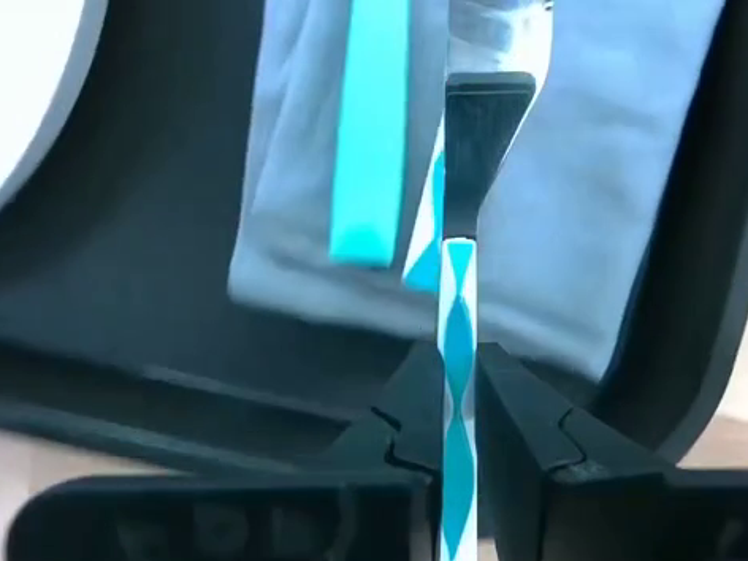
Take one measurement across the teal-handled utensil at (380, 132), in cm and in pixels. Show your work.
Physical span: about 2.0 cm
Endpoints: (336, 129), (406, 135)
Apparent span = sqrt((406 - 336)^2 + (135 - 129)^2) = 70 px
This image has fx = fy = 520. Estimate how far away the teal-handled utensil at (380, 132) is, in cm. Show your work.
Depth = focal length * physical span / apparent span = 520 * 2.0 / 70 = 14.9 cm
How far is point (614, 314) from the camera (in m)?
0.151
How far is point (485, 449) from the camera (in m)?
0.089
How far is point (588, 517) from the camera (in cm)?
5.1
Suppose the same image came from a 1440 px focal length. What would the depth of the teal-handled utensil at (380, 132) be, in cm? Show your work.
Depth = focal length * physical span / apparent span = 1440 * 2.0 / 70 = 41.1 cm
